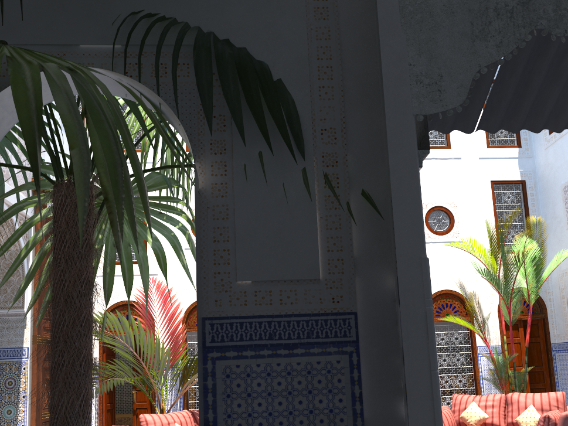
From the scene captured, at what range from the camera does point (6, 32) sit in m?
1.74

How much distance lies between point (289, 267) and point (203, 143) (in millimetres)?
483

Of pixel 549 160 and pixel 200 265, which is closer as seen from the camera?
pixel 200 265

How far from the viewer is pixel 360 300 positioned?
5.17 feet

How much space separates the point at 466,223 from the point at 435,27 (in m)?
5.48

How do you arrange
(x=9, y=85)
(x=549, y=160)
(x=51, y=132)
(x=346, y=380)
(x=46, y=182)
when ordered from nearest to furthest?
(x=346, y=380) → (x=9, y=85) → (x=51, y=132) → (x=46, y=182) → (x=549, y=160)

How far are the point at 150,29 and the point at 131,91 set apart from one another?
26 cm

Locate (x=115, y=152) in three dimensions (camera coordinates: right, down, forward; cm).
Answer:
(-39, -14, 124)

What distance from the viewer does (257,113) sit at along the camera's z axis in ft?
5.31

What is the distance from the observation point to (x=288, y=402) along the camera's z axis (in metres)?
1.46

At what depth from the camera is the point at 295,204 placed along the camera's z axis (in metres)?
1.63

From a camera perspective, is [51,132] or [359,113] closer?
[359,113]

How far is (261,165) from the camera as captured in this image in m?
1.64

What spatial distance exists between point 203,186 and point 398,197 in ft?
2.02

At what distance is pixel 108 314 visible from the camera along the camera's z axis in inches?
176

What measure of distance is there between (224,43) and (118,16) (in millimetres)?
354

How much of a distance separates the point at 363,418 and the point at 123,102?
2717 millimetres

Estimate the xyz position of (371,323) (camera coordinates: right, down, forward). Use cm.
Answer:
(27, 34, 156)

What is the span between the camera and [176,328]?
515cm

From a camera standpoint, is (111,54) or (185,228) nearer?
(111,54)

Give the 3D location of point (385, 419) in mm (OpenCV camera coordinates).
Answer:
(306, 617, 1471)

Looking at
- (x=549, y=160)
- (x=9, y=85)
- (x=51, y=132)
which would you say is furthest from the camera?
(x=549, y=160)

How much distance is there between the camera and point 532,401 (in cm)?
467
